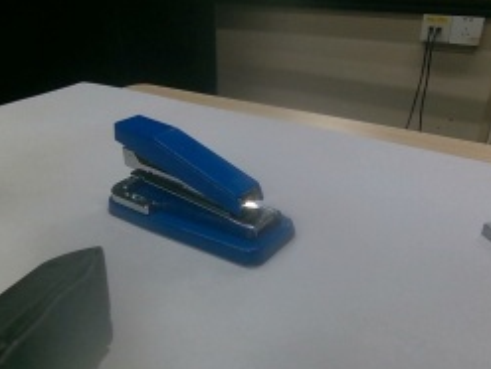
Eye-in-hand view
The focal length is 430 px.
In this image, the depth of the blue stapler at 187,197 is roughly 0.275 metres.
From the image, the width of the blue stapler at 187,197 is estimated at 0.060 metres.
